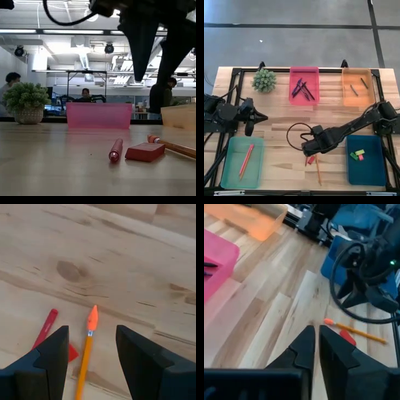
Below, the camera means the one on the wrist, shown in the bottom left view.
- The pencil @ x=85, y=354 — how much sideways and how much up or down to line up, in centimetres? No need to be exact.
- left: 0 centimetres and down: 6 centimetres
- Along the gripper's pointing direction, would the pencil @ x=85, y=354 lie beyond a 4.9 centimetres advance?
- yes
